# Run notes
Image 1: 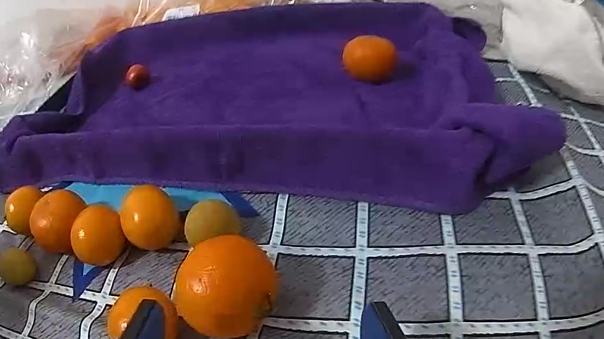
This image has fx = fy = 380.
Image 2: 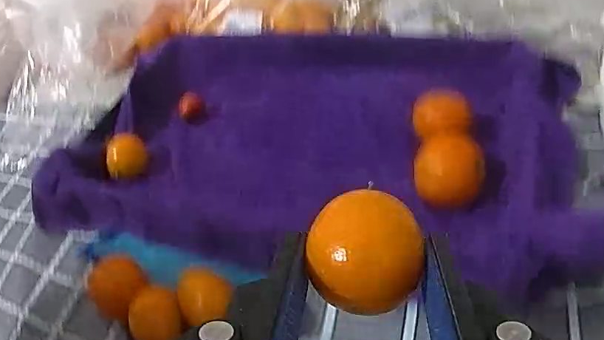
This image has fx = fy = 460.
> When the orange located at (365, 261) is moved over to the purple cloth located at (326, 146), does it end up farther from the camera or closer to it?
farther
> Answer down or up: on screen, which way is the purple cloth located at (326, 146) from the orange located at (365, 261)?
up
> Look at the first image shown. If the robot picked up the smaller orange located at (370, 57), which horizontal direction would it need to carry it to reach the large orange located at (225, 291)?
left
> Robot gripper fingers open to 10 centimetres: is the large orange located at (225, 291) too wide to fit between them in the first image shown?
no
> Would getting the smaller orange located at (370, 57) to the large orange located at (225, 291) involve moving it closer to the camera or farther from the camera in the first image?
closer
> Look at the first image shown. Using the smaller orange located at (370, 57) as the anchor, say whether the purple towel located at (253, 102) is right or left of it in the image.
left
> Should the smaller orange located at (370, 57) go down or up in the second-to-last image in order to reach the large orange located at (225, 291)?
down
